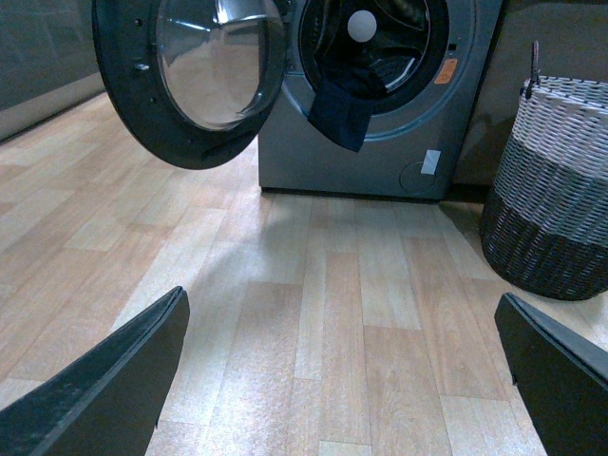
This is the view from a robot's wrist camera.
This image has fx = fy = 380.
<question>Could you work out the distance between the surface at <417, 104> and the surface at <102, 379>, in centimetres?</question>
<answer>~110.2 centimetres</answer>
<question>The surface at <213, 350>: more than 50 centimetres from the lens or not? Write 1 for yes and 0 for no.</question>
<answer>1</answer>
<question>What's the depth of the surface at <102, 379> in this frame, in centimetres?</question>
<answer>~6.8 centimetres</answer>
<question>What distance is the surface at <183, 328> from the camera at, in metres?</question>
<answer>~0.102 metres</answer>
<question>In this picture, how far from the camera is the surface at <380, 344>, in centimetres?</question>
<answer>~76.6 centimetres</answer>
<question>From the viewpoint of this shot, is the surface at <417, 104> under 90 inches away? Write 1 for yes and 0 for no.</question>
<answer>1</answer>
